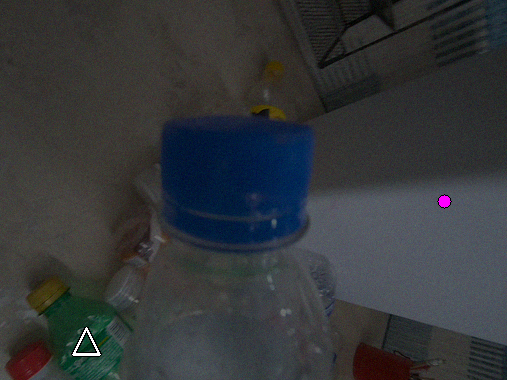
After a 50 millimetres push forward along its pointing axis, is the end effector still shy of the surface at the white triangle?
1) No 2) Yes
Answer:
2
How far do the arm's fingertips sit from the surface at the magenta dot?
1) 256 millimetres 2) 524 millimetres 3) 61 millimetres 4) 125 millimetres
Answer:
1
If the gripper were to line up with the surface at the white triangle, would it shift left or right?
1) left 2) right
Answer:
1
